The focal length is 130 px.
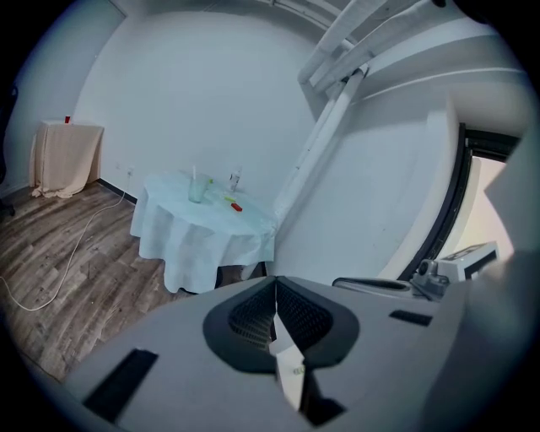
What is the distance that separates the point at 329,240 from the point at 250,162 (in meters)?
0.982

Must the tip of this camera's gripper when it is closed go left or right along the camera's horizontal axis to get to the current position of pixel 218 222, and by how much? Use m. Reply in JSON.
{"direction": "left", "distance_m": 0.204}

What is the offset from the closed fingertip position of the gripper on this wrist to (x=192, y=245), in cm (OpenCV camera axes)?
(-28.4, 5.3, 29.0)

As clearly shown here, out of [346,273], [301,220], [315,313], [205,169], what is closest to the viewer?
[315,313]

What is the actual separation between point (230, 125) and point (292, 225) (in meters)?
1.088

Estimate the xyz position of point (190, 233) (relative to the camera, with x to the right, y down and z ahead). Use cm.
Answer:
(-26.6, 5.8, 37.5)

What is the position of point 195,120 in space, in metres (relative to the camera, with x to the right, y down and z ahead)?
(-0.712, -0.896, 0.921)

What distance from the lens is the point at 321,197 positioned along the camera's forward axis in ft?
2.869

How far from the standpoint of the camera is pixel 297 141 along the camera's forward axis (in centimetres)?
116.7

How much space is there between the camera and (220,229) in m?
0.419

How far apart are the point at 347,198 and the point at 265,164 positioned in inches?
33.07

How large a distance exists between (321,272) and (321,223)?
0.304 metres

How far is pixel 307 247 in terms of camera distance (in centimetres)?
80.3

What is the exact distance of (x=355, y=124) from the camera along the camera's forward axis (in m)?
0.766

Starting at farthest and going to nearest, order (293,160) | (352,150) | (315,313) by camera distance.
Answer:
1. (293,160)
2. (352,150)
3. (315,313)

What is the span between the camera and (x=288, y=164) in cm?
123.8

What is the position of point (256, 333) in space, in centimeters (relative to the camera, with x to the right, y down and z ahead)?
(-1.0, 8.2, 6.9)

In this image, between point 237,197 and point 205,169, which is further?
point 205,169

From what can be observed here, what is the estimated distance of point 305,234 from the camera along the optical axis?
2.886 ft

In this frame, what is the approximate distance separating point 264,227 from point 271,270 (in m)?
0.686

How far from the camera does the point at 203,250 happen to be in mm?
417

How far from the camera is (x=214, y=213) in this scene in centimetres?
48.9

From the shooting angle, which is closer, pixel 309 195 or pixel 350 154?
pixel 350 154

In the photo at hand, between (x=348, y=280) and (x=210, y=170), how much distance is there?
131.6 centimetres

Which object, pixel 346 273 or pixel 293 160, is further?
pixel 293 160

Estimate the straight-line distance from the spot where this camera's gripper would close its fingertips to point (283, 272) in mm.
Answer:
918

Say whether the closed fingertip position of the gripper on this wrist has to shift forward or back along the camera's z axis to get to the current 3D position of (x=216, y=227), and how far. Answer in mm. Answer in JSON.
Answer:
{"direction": "forward", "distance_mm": 304}
